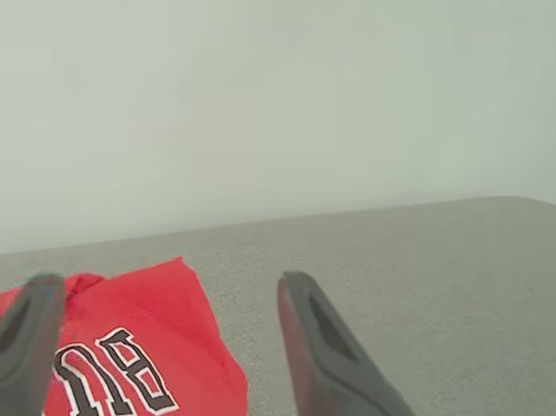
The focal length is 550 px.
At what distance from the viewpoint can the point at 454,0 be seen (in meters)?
0.691

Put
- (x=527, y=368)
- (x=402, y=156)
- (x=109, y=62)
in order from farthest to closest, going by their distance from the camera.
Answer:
(x=402, y=156)
(x=109, y=62)
(x=527, y=368)

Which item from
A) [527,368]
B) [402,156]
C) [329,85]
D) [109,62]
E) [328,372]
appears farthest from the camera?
[402,156]

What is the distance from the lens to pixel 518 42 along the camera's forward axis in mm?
774

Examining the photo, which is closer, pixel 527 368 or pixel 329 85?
pixel 527 368

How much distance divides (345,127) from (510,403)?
39.8cm

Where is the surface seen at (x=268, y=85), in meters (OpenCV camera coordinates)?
(-0.014, -0.135, 0.627)

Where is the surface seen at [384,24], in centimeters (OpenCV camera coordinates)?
(11.4, -20.4, 66.1)

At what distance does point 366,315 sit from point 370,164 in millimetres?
345

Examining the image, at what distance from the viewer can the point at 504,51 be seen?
77.0 centimetres

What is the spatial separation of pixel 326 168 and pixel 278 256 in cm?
24.6

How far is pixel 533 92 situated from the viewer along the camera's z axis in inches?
32.98

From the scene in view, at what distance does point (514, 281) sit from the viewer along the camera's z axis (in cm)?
55.4

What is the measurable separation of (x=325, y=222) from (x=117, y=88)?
10.12 inches

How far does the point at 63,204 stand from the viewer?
57.8 cm

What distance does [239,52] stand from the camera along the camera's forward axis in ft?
1.944

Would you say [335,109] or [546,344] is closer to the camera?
[546,344]

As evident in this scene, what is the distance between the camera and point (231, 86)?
607mm

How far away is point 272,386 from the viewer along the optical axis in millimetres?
353

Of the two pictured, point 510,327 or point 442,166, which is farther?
point 442,166

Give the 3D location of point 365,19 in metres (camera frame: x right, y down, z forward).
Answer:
(0.091, -0.206, 0.645)

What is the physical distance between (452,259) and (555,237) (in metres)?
0.182

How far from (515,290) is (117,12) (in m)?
0.455
